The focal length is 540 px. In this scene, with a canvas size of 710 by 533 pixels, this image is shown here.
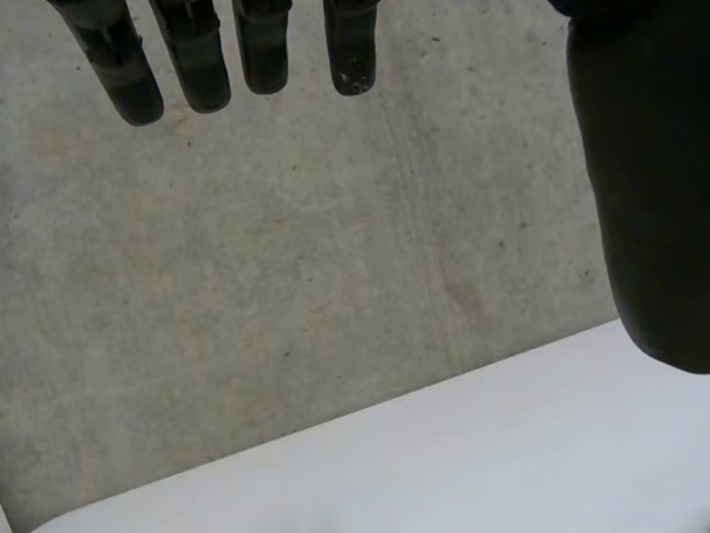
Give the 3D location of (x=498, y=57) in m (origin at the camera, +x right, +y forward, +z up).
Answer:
(0.184, 0.677, 0.269)

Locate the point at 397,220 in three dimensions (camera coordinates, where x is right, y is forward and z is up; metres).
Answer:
(0.055, 0.679, 0.058)

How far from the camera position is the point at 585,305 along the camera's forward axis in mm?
742

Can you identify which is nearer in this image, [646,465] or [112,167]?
[646,465]

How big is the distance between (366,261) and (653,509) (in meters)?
0.400

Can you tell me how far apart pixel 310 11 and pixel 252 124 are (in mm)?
151

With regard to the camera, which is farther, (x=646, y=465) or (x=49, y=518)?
(x=49, y=518)

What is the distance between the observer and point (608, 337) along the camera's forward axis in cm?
69.5

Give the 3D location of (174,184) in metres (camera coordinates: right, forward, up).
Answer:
(-0.210, 0.625, 0.096)

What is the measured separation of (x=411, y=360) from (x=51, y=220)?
46.4 centimetres

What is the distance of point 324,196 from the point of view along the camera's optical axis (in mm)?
658

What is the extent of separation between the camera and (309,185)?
653 millimetres

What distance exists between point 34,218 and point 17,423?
24.0 centimetres

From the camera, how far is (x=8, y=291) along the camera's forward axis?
0.608m

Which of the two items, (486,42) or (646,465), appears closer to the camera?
(646,465)

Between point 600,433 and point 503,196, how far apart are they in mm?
324

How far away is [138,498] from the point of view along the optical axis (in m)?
0.628

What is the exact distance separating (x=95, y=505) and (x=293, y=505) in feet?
0.917

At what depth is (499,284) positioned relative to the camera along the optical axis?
715mm

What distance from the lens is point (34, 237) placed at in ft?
1.988

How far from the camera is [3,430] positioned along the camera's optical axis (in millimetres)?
623
